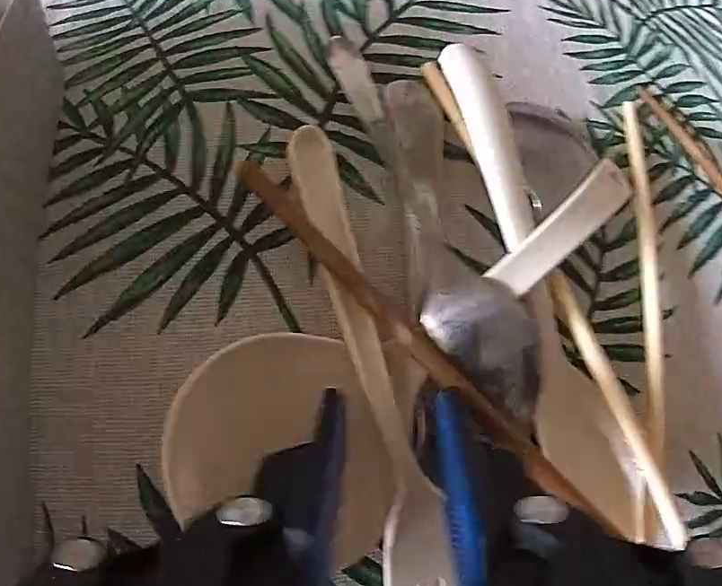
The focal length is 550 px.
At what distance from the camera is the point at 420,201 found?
0.163 meters

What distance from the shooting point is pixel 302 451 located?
0.322 feet

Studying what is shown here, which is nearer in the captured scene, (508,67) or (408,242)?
(408,242)

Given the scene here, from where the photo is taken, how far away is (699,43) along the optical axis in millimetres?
224

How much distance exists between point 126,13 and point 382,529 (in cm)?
18.8

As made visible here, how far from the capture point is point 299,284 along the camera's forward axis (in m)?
0.149

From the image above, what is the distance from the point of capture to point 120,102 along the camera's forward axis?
0.159m

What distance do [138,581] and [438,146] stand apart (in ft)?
0.482

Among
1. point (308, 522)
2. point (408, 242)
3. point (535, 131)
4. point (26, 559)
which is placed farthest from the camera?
point (535, 131)

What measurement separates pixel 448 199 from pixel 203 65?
9.3 cm

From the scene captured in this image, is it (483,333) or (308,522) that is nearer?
(308,522)

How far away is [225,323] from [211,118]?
6.6cm

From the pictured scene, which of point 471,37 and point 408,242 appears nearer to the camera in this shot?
point 408,242

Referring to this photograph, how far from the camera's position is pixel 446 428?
0.104m

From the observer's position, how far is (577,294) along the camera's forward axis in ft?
0.530

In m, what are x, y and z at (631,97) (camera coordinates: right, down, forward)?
(0.111, -0.080, 0.198)

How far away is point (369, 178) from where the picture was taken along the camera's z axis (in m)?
0.164

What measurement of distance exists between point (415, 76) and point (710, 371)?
146 millimetres

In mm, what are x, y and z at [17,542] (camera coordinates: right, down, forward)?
(-81, 59, 102)

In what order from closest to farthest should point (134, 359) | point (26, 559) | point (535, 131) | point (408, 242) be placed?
point (26, 559) < point (134, 359) < point (408, 242) < point (535, 131)

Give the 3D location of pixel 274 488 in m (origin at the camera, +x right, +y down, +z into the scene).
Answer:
(-0.015, 0.033, 0.089)

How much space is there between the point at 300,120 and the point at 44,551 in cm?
14.5

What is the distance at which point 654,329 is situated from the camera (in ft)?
0.513
